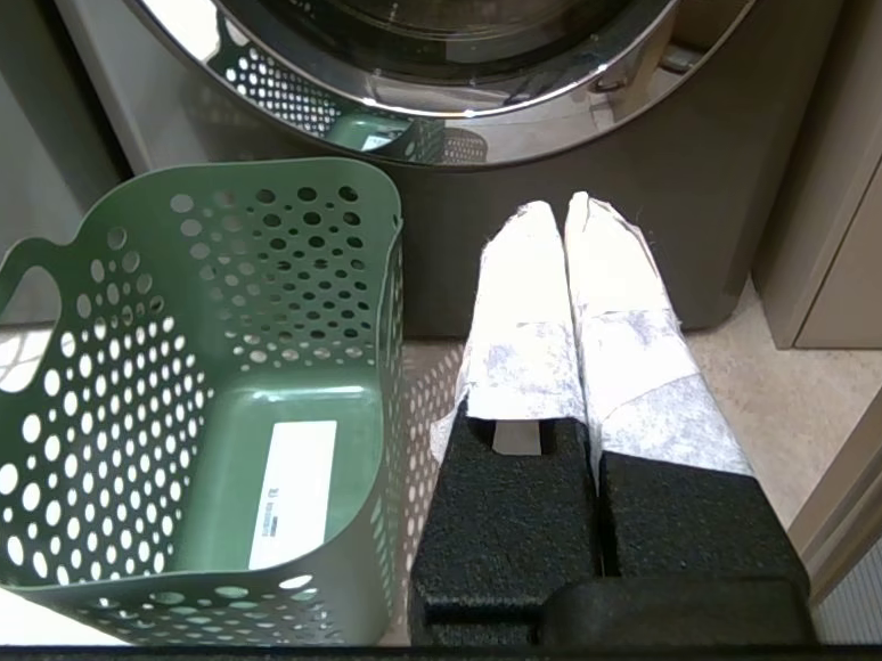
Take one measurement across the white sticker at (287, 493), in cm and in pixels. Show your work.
Physical size ≈ 7.1 cm
Edge pixels: (261, 490), (327, 500)
Size in pixels = √((327 - 261)² + (500 - 490)²) = 67 px
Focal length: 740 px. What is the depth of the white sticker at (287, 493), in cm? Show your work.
Distance = focal length × physical size / size in pixels = 740 × 7.1 / 67 = 78.4 cm
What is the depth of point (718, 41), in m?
0.60
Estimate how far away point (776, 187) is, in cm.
76.4
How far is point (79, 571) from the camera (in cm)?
56.5
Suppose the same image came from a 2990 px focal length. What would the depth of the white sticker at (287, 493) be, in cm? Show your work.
Distance = focal length × physical size / size in pixels = 2990 × 7.1 / 67 = 316.9 cm
